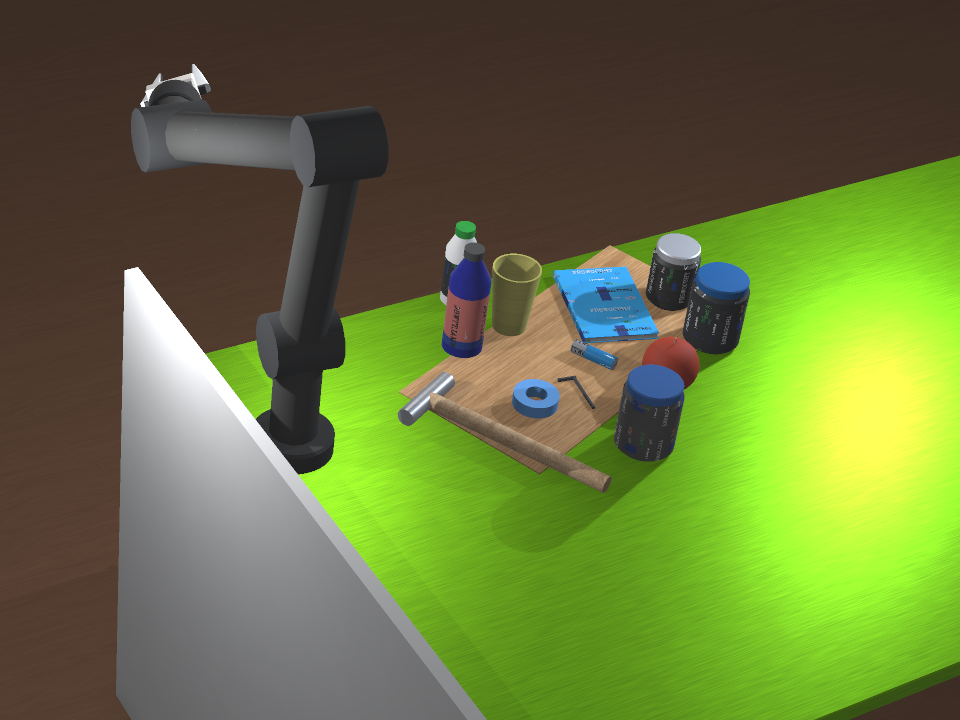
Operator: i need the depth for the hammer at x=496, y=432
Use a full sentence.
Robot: The hammer at x=496, y=432 appears at a camera distance of 3.2 m.
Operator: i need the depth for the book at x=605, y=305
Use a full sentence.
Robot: The book at x=605, y=305 appears at a camera distance of 3.5 m.
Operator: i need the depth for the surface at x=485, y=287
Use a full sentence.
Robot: The surface at x=485, y=287 appears at a camera distance of 3.3 m.
